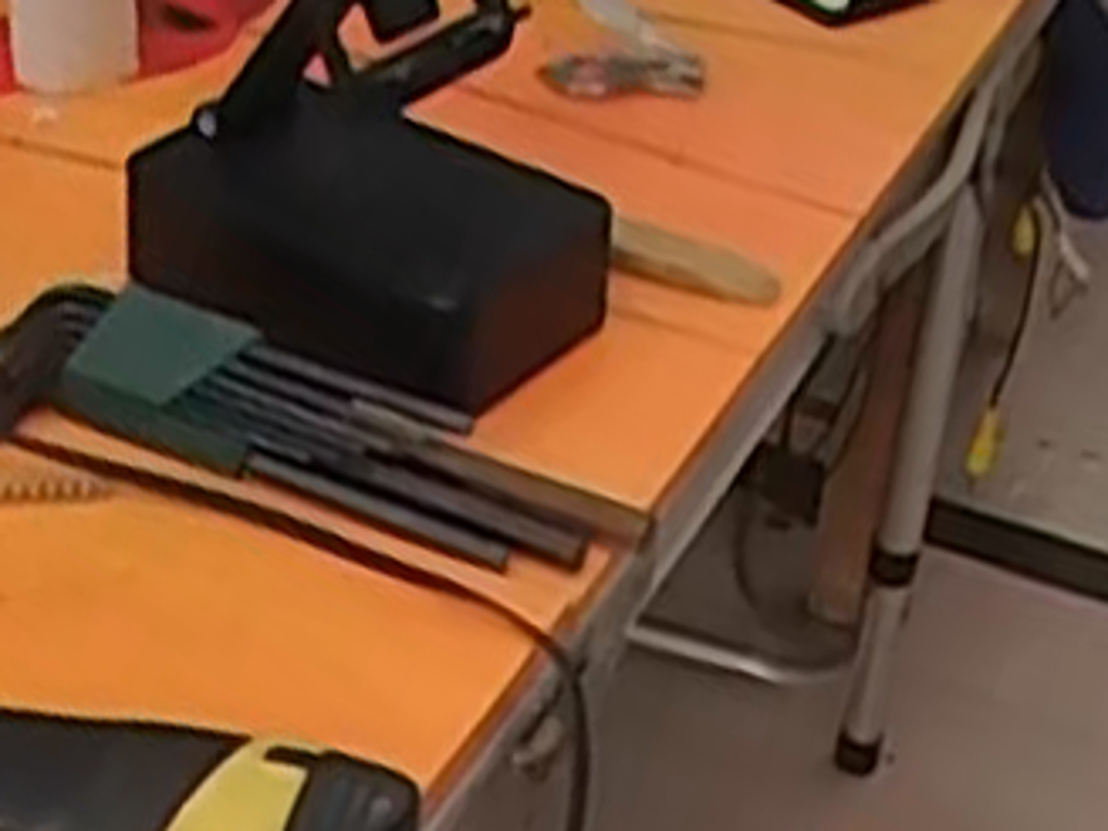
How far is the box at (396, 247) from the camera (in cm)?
59.6
